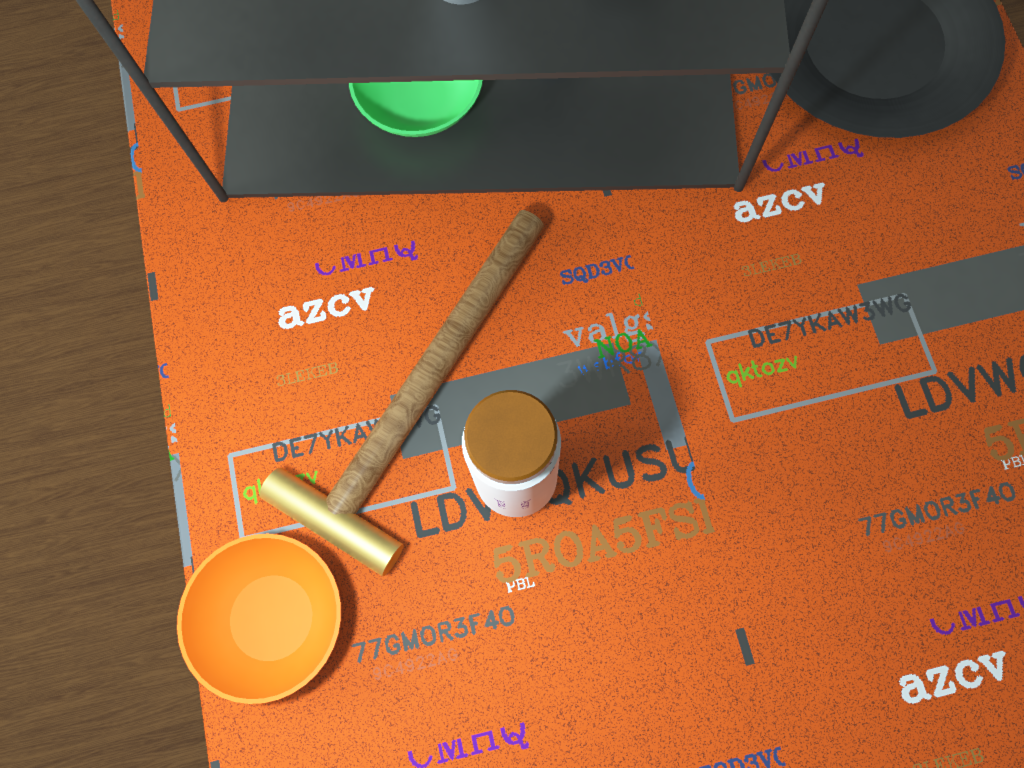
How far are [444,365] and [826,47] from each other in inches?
17.17

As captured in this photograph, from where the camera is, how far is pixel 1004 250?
2.319 feet

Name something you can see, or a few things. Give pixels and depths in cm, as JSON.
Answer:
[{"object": "jar", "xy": [513, 452], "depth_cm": 52.5}]

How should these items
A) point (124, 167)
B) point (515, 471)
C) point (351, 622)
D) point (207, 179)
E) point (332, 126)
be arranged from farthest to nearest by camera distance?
point (124, 167), point (332, 126), point (207, 179), point (351, 622), point (515, 471)

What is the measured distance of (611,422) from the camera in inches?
26.61

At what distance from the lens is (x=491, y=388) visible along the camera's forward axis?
68.6cm

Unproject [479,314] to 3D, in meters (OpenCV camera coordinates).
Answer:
(-0.025, -0.054, 0.682)

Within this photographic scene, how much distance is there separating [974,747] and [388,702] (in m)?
0.406

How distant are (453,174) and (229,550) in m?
0.348

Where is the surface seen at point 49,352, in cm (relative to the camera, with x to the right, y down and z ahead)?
(-72.4, -4.9, 137.5)

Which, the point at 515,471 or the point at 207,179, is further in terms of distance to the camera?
the point at 207,179

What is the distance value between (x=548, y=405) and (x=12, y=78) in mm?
1343

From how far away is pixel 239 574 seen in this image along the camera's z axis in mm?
641

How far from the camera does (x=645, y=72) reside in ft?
1.908

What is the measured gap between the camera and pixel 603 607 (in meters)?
0.637

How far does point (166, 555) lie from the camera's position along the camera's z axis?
1.280 meters

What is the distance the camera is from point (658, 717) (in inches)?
24.20

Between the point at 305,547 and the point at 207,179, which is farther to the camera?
the point at 207,179
